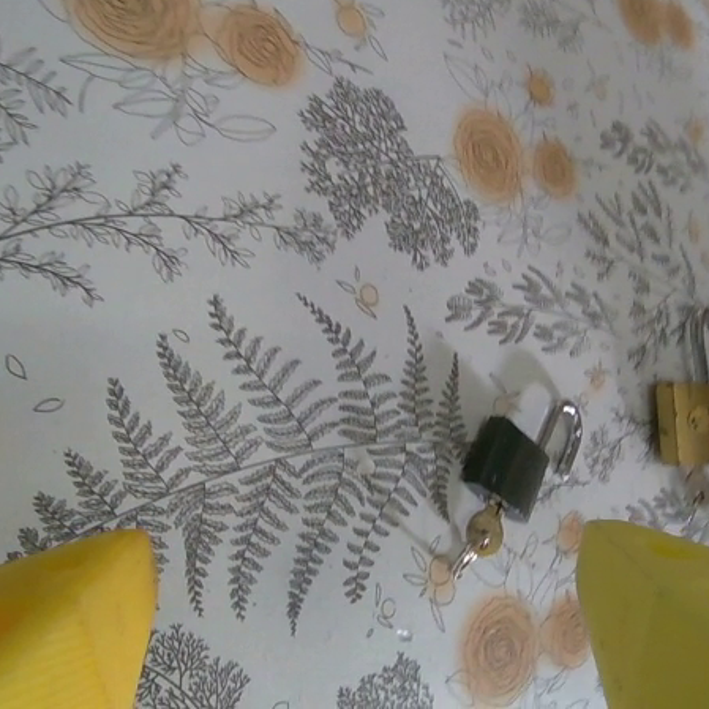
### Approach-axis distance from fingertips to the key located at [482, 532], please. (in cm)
approximately 10.2 cm

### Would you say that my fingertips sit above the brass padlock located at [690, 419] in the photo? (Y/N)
N

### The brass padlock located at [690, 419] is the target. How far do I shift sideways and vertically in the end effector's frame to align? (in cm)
15.6 cm to the right and 9.2 cm down

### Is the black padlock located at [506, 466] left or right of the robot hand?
right

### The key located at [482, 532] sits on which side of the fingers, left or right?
right

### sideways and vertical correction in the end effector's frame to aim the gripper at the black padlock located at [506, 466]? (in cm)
5.2 cm to the right and 6.9 cm down

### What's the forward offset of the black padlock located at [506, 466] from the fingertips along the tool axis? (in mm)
approximately 109 mm

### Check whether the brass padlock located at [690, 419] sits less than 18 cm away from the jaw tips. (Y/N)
N

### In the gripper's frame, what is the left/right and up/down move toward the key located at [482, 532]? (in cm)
4.4 cm to the right and 9.4 cm down

